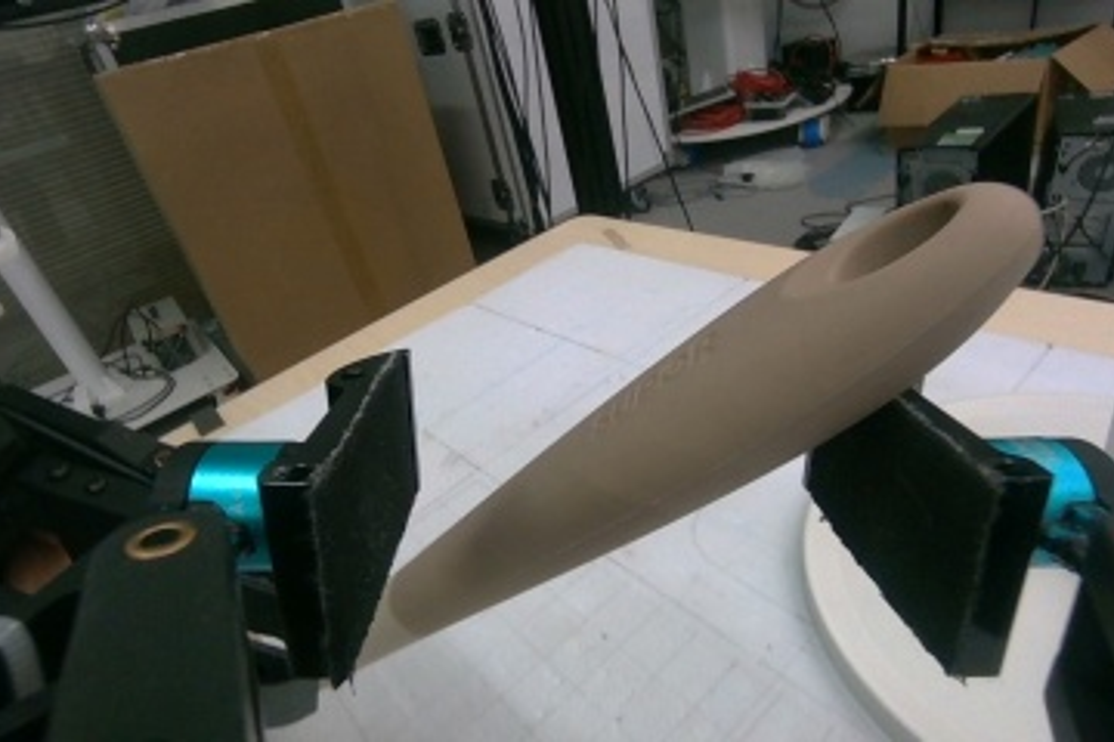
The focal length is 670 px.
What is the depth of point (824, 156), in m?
2.56
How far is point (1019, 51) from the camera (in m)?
2.19
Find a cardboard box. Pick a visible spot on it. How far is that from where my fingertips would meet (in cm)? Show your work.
Where the fingertips would meet: pixel (597, 422), depth ≈ 11.2 cm
Cardboard box: pixel (276, 128), depth ≈ 167.6 cm
Ahead = object depth - fingertip depth = 167.6 - 11.2 = 156.4 cm
Right of the fingertips ≈ -67.5 cm
Down from the fingertips ≈ -62.1 cm
Total distance = √(ahead² + right² + down²) = √(156.4² + (-67.5)² + (-62.1)²) = 181.3 cm
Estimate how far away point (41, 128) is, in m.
1.99
